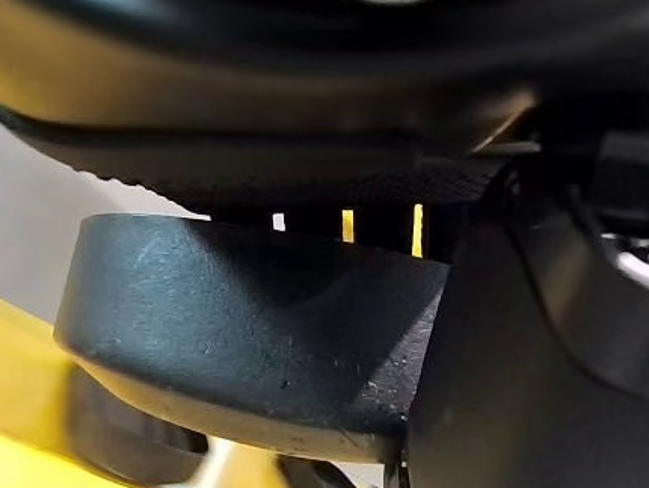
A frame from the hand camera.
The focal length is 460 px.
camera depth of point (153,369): 0.094 m
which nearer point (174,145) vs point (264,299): point (174,145)
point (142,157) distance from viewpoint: 0.067 m
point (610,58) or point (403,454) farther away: point (403,454)
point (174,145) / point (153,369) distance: 0.052 m
